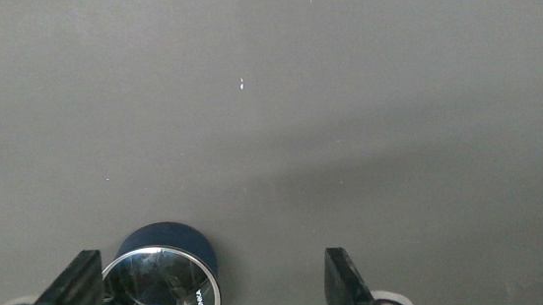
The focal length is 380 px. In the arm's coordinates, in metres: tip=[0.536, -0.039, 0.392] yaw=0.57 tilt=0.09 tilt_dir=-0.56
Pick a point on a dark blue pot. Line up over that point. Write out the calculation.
Dark blue pot: pixel (163, 292)
Going straight down, the gripper lands at: (220, 126)
Offset right in the image ≈ -0.083 m
Offset up in the image ≈ -0.211 m
Image right, in the arm's axes = (cos(yaw), sin(yaw)) = (cos(0.57), sin(0.57)) = (0.842, 0.540)
Image up, in the arm's axes = (-sin(yaw), cos(yaw)) = (-0.540, 0.842)
Move = offset right * image right + offset up * image up = -0.083 * (0.842, 0.540) + (-0.211) * (-0.540, 0.842) = (0.044, -0.222) m
Target = tip + move = (0.536, -0.039) + (0.044, -0.222) = (0.580, -0.261) m
Length of the move = sqrt(0.044^2 + (-0.222)^2) = 0.226 m
Lined up already (within 0.02 m)? 0.226 >= 0.02, so no
